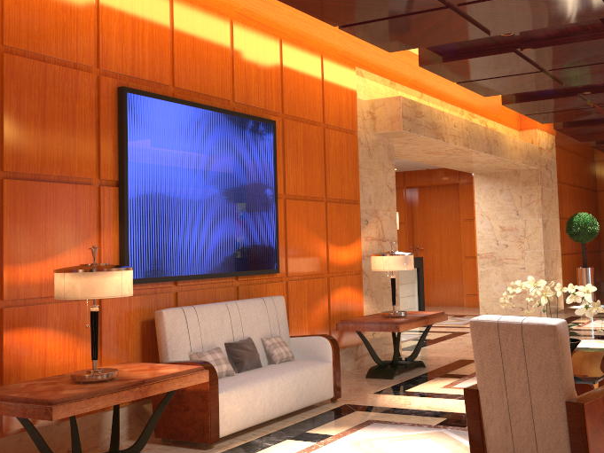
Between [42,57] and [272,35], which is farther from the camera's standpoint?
[272,35]

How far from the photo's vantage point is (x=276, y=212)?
24.4 ft

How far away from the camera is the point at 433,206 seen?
1748 centimetres

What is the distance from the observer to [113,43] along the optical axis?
5.82 metres

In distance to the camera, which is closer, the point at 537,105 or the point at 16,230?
the point at 16,230

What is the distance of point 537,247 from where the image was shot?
14.6 m

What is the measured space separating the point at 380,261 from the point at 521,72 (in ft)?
9.07

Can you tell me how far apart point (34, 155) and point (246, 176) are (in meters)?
2.24

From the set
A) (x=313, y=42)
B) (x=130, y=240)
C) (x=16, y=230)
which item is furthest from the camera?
(x=313, y=42)

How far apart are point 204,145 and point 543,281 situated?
116 inches

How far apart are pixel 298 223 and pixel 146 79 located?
7.85 feet

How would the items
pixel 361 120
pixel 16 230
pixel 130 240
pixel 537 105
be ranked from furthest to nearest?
pixel 537 105 → pixel 361 120 → pixel 130 240 → pixel 16 230

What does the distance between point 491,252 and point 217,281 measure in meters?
9.37

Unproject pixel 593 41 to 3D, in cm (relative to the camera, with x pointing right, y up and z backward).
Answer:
(284, 180, -743)

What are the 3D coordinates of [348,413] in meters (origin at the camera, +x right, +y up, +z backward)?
(0.38, -1.52, -6.48)

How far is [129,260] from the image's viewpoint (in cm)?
582

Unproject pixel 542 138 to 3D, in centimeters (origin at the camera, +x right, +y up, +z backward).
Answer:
(463, 169, -1485)

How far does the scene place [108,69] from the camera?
5.77m

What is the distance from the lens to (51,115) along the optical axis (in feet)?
17.5

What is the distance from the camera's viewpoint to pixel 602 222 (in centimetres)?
2048

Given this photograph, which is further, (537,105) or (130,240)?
(537,105)

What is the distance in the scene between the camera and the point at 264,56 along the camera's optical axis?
7.48m

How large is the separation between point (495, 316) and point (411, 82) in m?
6.85
